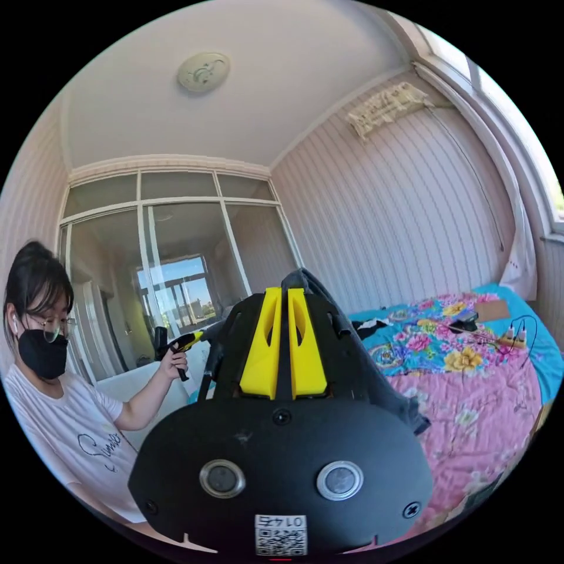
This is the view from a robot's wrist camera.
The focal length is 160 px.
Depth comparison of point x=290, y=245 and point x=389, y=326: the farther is point x=290, y=245.
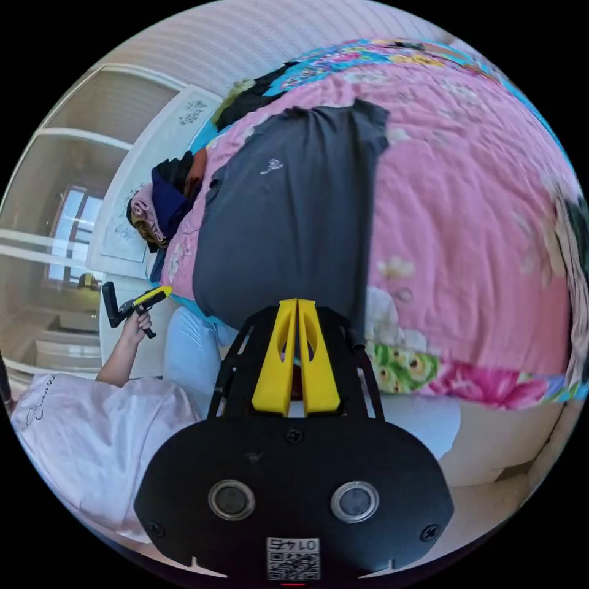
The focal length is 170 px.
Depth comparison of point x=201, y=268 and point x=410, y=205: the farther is point x=201, y=268.
